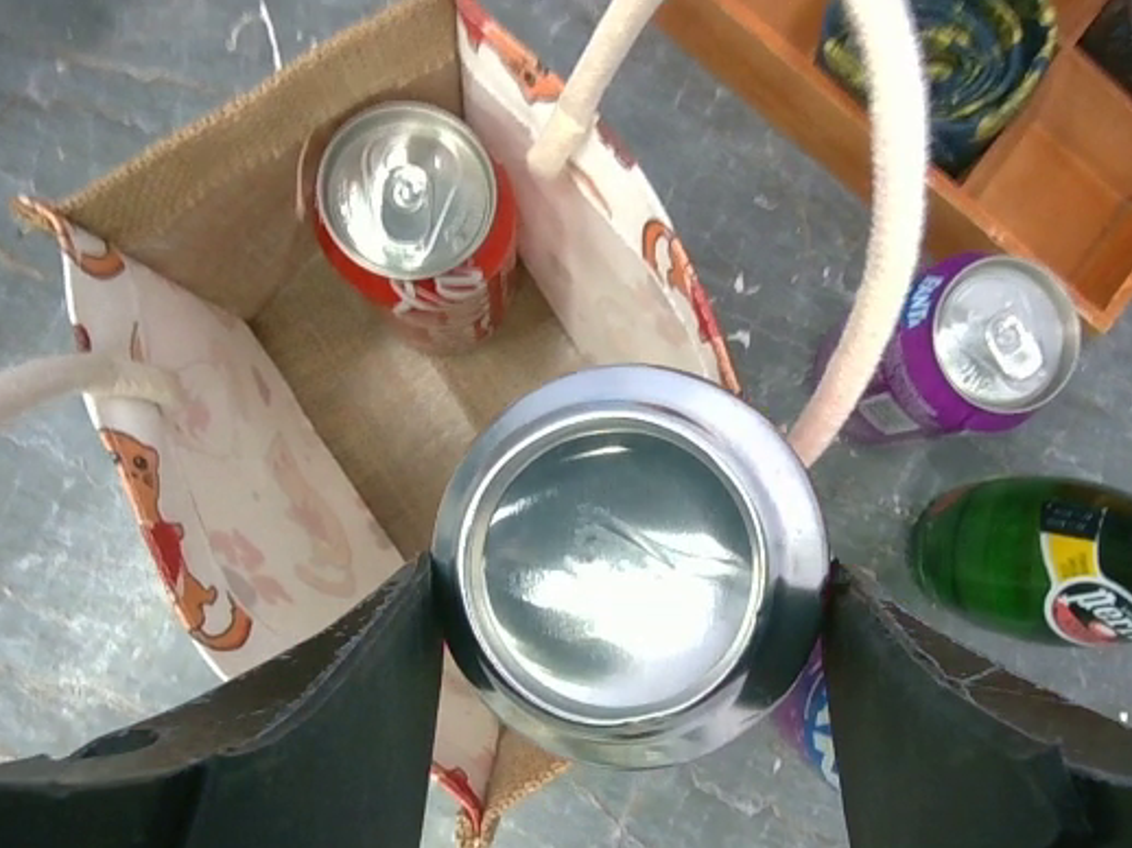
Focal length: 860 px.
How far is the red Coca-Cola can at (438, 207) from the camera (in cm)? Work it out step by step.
Real size ≈ 5.8 cm
Edge pixels: (358, 288), (488, 158)
Size in pixels = √((488 − 358)² + (288 − 158)²) = 184 px
Distance from the camera = focal length × real size ÷ size in pixels = 860 × 5.8 ÷ 184 = 27.1 cm
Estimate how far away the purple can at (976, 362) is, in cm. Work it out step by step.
Real size ≈ 6.5 cm
Edge pixels: (942, 434), (1025, 261)
Size in pixels = √((1025 − 942)² + (434 − 261)²) = 192 px
Distance from the camera = focal length × real size ÷ size in pixels = 860 × 6.5 ÷ 192 = 29.1 cm
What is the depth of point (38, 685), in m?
0.35
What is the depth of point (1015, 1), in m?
0.35
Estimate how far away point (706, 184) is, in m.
0.39
